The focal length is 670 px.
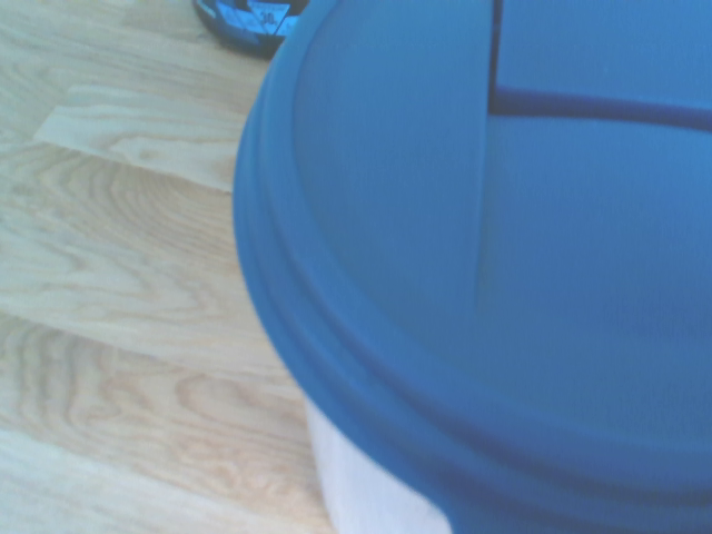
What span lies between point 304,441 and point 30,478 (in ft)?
0.378

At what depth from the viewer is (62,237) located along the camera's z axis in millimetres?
351

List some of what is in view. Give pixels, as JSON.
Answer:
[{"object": "blue lid", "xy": [501, 278]}]

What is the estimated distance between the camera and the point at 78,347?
31.8 cm

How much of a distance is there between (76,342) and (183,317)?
4.9cm

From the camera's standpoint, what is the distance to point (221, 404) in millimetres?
305

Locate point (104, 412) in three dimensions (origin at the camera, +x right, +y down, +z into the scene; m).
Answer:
(-0.113, 0.067, 0.303)

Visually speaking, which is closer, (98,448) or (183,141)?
(98,448)

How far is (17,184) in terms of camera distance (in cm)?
36.7

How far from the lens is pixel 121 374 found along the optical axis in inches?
12.29

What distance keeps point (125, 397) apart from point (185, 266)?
0.072 m

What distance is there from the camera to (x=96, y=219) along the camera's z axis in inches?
14.07

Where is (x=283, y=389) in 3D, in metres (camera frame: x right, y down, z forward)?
(-0.034, 0.059, 0.309)

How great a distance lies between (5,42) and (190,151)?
151mm

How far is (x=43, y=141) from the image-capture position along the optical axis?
38.3 cm

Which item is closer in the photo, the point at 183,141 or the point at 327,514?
the point at 327,514

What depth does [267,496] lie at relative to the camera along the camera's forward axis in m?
0.285
